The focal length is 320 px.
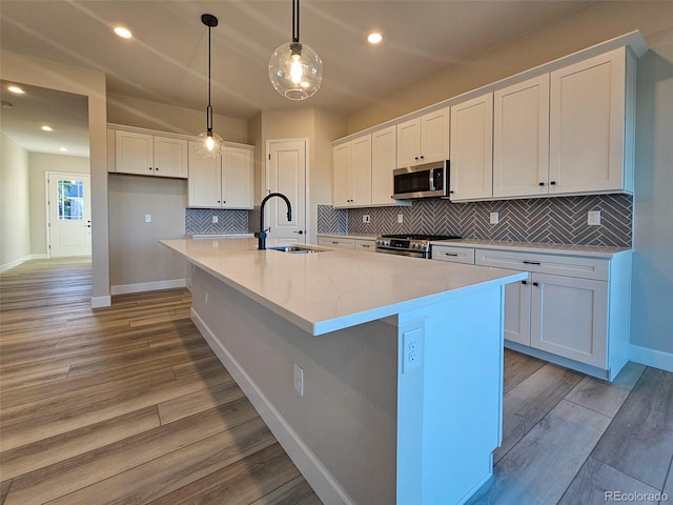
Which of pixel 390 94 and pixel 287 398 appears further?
pixel 390 94

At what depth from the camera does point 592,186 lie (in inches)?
91.4

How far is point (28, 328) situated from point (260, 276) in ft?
11.3

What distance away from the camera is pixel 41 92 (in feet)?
12.1

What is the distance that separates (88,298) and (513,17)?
583cm

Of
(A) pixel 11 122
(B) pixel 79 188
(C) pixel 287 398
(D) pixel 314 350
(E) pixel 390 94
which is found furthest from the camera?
(B) pixel 79 188

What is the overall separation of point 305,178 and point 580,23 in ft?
11.3

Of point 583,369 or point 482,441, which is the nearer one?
point 482,441

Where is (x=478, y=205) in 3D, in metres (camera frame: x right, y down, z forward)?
(1.52, -0.50, 3.40)

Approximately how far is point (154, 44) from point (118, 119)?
1.82 meters

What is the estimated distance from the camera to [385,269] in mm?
1400

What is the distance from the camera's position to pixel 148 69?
3.74 meters

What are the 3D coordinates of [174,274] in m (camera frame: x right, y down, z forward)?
(-2.66, 0.35, 5.22)

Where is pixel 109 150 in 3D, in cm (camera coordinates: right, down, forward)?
(-302, -135, 425)

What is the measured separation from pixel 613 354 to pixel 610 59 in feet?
6.64

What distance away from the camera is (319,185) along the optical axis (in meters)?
4.93

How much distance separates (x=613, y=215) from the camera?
249 cm

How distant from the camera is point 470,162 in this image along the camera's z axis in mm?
3143

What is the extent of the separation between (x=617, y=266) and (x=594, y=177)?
0.66 metres

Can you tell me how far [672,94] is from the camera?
224cm

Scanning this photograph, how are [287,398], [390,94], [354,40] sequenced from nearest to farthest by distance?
[287,398], [354,40], [390,94]

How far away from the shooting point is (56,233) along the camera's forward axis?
27.8ft

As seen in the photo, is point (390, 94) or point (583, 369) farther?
point (390, 94)
